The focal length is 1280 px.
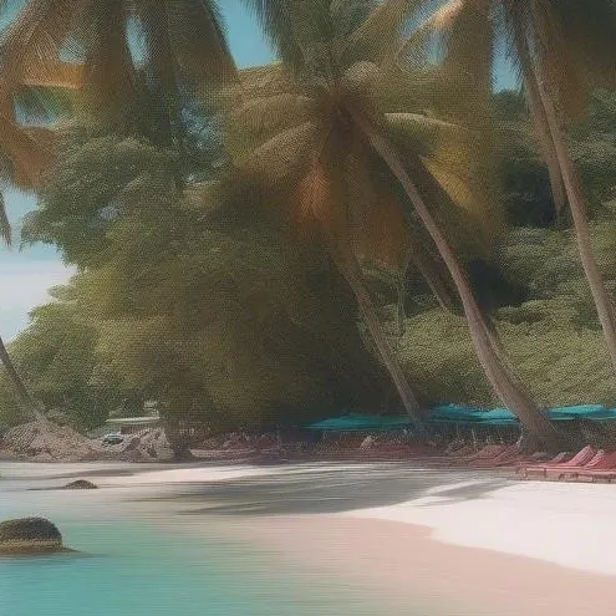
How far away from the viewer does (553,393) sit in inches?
1230

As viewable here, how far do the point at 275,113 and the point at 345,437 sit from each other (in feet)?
39.7

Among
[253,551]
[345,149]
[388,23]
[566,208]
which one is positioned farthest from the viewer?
[566,208]

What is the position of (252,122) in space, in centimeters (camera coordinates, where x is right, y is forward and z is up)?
(-128, 2893, 422)

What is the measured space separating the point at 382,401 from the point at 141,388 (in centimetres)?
713

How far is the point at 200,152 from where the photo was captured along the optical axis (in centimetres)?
3533

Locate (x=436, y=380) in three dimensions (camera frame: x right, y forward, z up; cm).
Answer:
(361, 3621, -203)

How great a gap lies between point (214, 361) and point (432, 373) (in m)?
6.45

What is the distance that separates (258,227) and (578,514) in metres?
17.4

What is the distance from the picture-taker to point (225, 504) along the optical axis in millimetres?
23418

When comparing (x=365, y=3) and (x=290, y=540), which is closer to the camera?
(x=290, y=540)

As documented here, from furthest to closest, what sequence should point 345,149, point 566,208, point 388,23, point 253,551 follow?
point 566,208 → point 345,149 → point 388,23 → point 253,551

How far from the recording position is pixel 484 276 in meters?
39.5

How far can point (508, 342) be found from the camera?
112 feet

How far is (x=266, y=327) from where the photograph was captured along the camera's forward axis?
34.3 m

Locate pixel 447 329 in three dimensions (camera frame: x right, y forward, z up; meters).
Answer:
(3.94, 36.27, -0.59)

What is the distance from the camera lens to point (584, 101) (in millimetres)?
25350

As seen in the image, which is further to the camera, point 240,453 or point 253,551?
point 240,453

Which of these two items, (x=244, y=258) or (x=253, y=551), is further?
(x=244, y=258)

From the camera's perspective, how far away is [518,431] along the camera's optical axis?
109 feet

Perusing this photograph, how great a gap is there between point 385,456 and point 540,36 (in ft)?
41.1

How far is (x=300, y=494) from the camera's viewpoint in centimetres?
2424

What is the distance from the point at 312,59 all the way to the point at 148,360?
30.8ft
